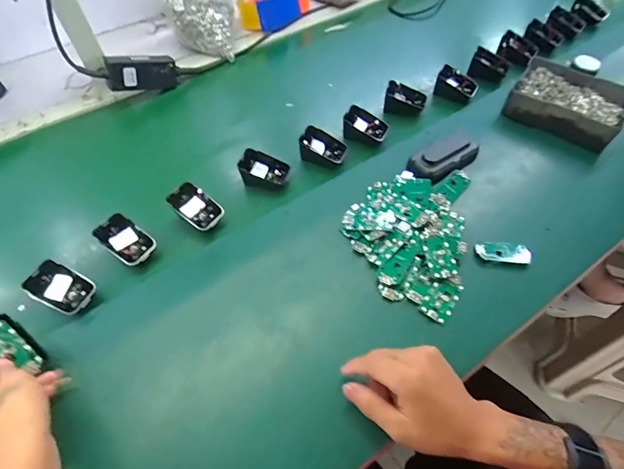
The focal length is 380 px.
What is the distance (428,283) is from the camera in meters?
0.44

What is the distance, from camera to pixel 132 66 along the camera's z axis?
2.108 ft

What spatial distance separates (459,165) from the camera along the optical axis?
53.7 centimetres

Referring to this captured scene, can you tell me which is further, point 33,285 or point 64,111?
point 64,111

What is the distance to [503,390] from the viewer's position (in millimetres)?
587

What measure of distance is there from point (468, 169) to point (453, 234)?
0.417 ft

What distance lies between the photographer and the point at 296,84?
0.97 m

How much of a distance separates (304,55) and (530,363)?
1.04 meters

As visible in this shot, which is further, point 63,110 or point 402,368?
point 63,110

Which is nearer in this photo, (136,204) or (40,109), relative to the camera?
(40,109)

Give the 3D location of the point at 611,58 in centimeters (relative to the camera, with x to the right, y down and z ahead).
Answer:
(57.7, -33.9, 72.6)

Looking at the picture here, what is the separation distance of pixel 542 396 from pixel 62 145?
1363mm

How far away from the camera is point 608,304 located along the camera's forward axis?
947 millimetres

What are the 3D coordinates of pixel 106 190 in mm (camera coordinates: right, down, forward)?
(-476, -101, 874)

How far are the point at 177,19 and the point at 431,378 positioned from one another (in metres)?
0.76

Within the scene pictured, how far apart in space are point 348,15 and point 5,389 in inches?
33.41

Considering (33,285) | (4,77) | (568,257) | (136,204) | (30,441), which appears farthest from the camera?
(136,204)

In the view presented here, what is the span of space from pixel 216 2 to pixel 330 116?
0.41 metres

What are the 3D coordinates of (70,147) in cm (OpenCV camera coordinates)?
(-51.2, -18.4, 79.9)

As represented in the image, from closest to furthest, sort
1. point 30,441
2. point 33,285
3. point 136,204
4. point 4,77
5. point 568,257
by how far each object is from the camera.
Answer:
point 30,441 → point 33,285 → point 568,257 → point 4,77 → point 136,204

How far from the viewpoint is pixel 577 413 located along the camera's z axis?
1.03 m

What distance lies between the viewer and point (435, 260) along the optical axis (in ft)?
1.46

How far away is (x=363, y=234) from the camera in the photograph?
47.0cm
